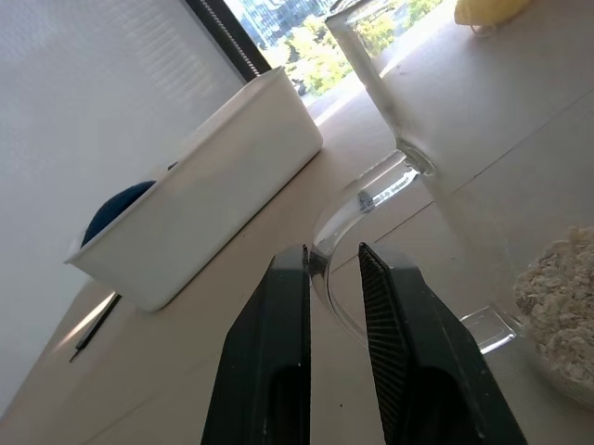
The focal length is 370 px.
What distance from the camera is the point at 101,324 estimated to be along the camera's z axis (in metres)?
0.42

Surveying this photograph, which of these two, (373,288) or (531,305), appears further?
(531,305)

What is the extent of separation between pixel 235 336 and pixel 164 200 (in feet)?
0.87

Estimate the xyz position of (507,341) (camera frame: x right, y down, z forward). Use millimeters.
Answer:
(68, 39, 119)

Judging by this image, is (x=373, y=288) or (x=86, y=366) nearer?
(x=373, y=288)

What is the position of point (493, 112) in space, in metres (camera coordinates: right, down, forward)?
(0.122, -0.069, 0.230)

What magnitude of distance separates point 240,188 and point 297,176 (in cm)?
6.7

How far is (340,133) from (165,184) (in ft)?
0.64

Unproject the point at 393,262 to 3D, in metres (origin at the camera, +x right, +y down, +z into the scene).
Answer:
(0.021, 0.009, 0.082)

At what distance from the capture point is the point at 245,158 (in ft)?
1.13

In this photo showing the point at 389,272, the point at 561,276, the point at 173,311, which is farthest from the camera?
the point at 173,311

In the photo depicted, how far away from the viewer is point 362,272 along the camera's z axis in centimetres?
9.5

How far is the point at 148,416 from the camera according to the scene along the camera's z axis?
0.23 m

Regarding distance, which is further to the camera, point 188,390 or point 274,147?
point 274,147

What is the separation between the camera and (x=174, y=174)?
12.20 inches

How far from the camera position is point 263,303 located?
7.0 centimetres

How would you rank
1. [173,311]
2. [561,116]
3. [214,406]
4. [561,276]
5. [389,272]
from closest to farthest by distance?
[214,406] < [389,272] < [561,276] < [561,116] < [173,311]

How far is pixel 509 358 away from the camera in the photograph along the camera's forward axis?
11.5cm

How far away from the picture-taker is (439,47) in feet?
1.23

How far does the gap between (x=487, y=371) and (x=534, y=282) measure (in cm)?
7.6

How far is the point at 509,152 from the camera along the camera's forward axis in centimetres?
19.5

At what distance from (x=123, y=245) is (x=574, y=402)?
0.973ft

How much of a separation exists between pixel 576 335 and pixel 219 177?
284mm
